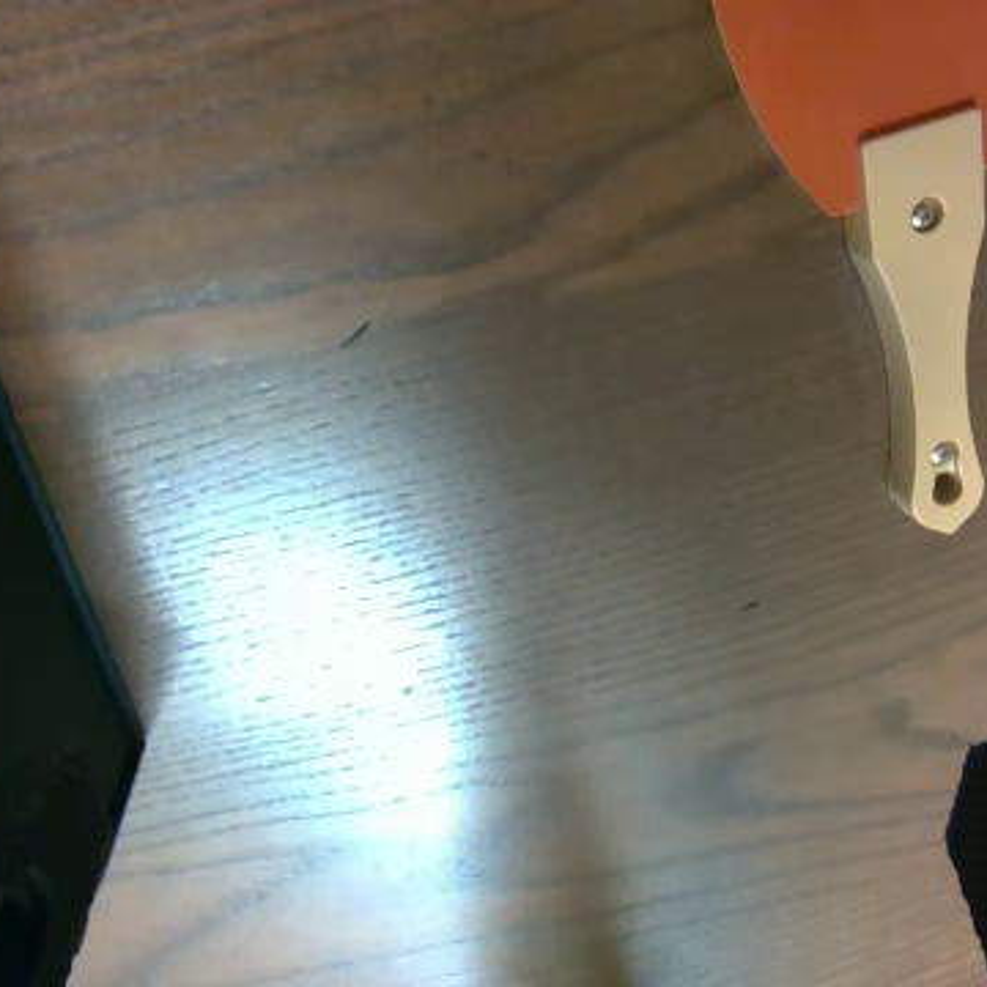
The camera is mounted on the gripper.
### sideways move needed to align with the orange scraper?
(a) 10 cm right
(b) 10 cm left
(a)

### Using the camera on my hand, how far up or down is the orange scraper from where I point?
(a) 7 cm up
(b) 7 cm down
(a)

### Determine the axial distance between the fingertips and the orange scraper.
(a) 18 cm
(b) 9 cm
(a)

